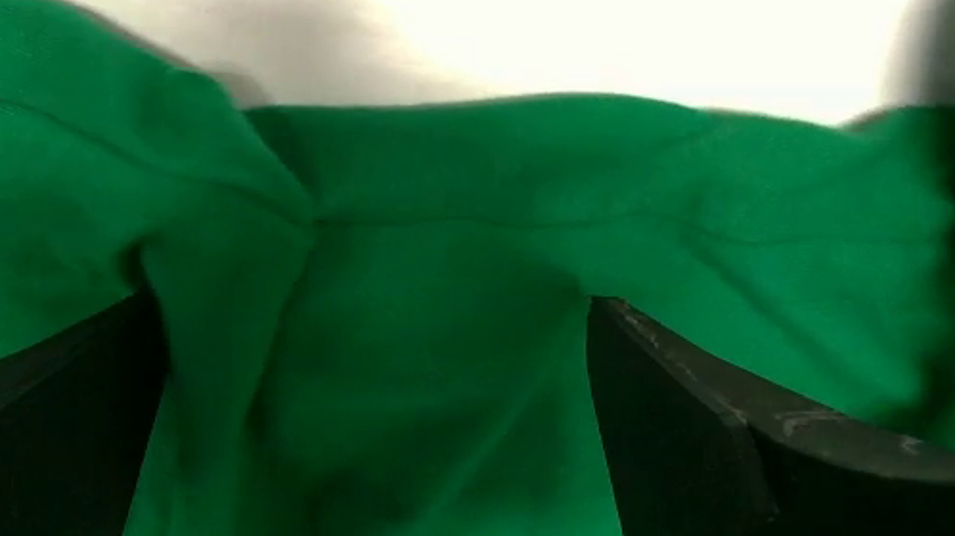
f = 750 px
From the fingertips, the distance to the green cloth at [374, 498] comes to 4.6cm.
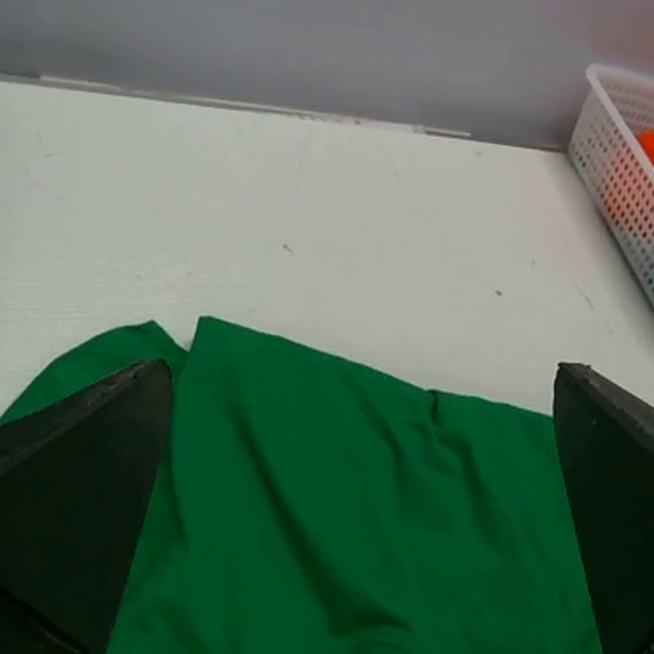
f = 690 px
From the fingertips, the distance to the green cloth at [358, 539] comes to 31.1cm.
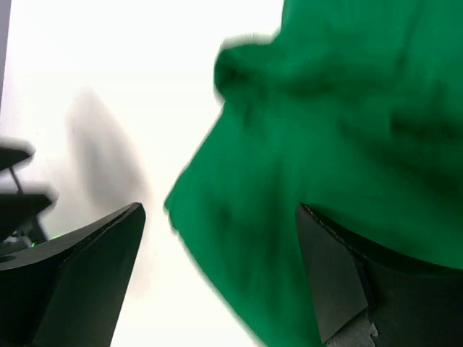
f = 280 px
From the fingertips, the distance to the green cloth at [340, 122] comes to 7.7cm.
